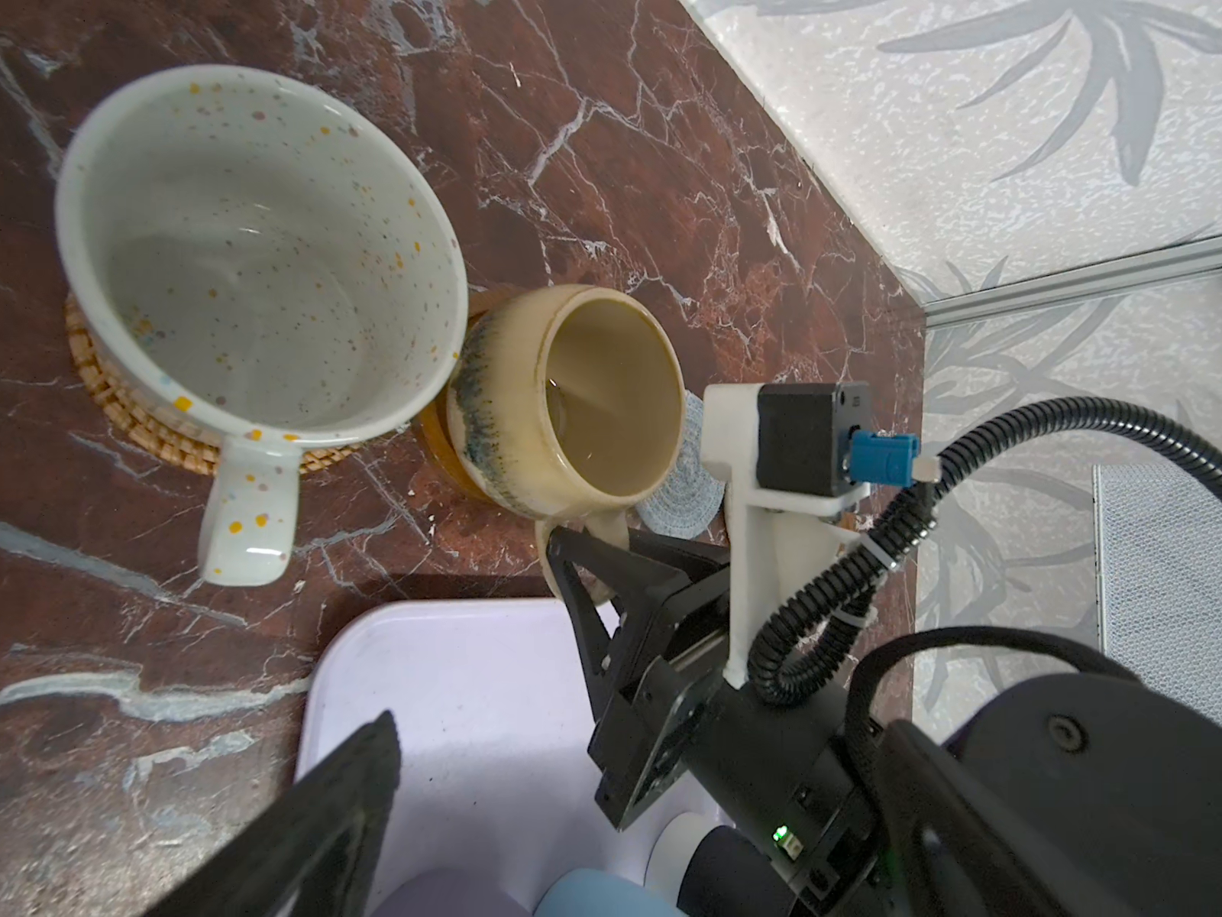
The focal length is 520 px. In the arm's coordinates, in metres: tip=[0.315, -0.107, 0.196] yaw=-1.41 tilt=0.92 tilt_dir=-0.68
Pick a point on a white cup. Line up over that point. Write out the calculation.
White cup: at (260, 253)
Where the gripper would land: (334, 613)
Gap right in the picture ≈ -0.037 m
Gap up in the picture ≈ 0.136 m
Picture right, in the arm's axes = (cos(yaw), sin(yaw)) = (cos(-1.41), sin(-1.41)) = (0.160, -0.987)
Picture up, in the arm's axes = (-sin(yaw), cos(yaw)) = (0.987, 0.160)
Move = gap right × picture right + gap up × picture up = -0.037 × (0.160, -0.987) + 0.136 × (0.987, 0.160) = (0.128, 0.058) m
Target = tip + move = (0.315, -0.107) + (0.128, 0.058) = (0.443, -0.049) m
Length of the move = √(0.128² + 0.058²) = 0.141 m
Already lined up (within 0.02 m)? 0.141 ≥ 0.02, so no
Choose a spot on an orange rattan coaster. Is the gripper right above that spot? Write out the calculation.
Orange rattan coaster: at (189, 453)
Where the gripper would land: (334, 613)
Gap right in the picture ≈ -0.053 m
Gap up in the picture ≈ 0.062 m
Picture right, in the arm's axes = (cos(yaw), sin(yaw)) = (cos(-1.41), sin(-1.41)) = (0.160, -0.987)
Picture up, in the arm's axes = (-sin(yaw), cos(yaw)) = (0.987, 0.160)
Move = gap right × picture right + gap up × picture up = -0.053 × (0.160, -0.987) + 0.062 × (0.987, 0.160) = (0.053, 0.062) m
Target = tip + move = (0.315, -0.107) + (0.053, 0.062) = (0.368, -0.045) m
Length of the move = √(0.053² + 0.062²) = 0.082 m
Lined up (within 0.02 m)? 0.082 ≥ 0.02, so no
